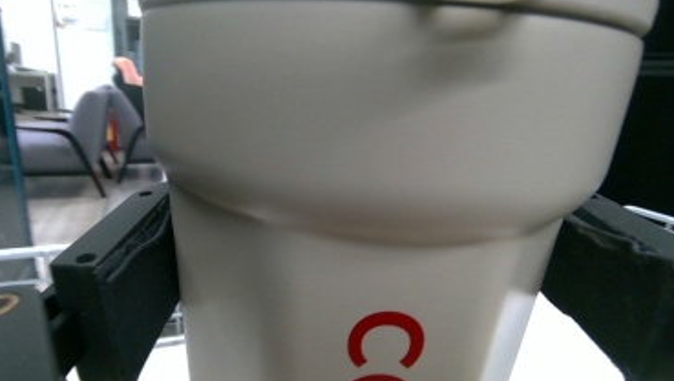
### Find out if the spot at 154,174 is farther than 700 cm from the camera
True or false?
False

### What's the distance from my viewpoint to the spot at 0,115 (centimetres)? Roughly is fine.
Around 128 cm

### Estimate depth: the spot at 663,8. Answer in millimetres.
Around 1112 mm

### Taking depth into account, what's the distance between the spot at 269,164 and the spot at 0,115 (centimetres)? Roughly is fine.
Around 168 cm

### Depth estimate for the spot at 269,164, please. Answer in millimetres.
Around 55 mm

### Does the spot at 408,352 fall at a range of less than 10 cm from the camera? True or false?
True

